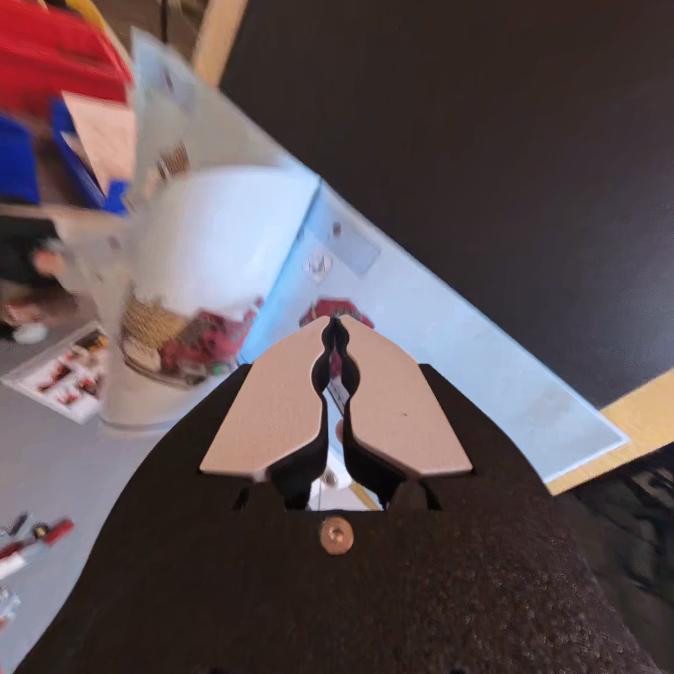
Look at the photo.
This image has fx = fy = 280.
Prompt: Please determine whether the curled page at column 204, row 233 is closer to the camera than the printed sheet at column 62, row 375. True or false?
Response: true

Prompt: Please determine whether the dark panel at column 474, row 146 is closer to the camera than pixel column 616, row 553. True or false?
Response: true

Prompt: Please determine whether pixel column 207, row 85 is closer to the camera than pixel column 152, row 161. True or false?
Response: true

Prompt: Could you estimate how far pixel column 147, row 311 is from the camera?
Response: Roughly 14 centimetres from the viewpoint.

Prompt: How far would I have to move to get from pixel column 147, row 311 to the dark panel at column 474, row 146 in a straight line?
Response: My estimate is 17 centimetres.

